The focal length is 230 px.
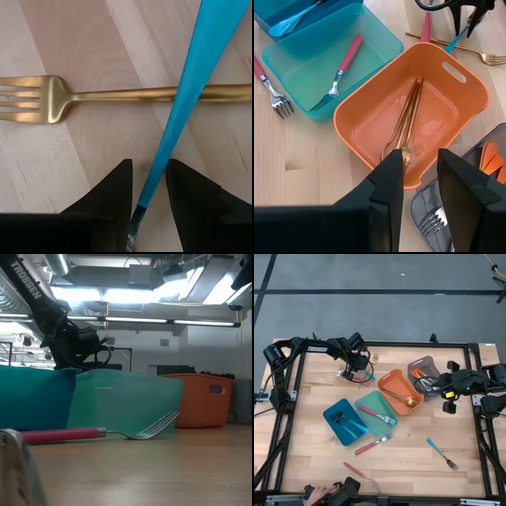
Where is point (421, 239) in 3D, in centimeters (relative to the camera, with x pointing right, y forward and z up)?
(5.9, 31.6, -16.0)

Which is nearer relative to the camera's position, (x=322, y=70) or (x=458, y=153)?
(x=458, y=153)

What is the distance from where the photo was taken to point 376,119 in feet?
1.221

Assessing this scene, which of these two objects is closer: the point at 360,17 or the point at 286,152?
the point at 286,152

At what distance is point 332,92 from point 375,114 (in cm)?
7.7

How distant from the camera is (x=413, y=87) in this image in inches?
15.60

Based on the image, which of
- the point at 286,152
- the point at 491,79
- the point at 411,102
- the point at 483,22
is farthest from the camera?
the point at 483,22

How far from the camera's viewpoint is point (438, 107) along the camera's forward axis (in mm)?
388

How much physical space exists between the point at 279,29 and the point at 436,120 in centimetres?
28.0

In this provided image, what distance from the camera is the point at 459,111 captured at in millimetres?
378

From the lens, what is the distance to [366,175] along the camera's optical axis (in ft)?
1.129

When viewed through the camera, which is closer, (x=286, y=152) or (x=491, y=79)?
(x=286, y=152)

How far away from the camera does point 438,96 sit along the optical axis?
1.296 ft

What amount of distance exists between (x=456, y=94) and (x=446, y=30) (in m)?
0.167

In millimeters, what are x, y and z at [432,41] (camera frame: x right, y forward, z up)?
(106, 444, 168)

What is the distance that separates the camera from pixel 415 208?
13.00 inches

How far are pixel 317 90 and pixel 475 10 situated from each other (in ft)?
1.040

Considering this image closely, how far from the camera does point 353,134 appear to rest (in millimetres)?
358

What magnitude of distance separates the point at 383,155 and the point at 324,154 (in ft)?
0.297

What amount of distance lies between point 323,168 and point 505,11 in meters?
0.515

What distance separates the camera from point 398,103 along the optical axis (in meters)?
0.385

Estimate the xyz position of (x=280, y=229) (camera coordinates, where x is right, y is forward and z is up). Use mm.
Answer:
(-15, 36, -16)

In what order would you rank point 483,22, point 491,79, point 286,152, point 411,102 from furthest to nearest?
point 483,22 → point 491,79 → point 411,102 → point 286,152
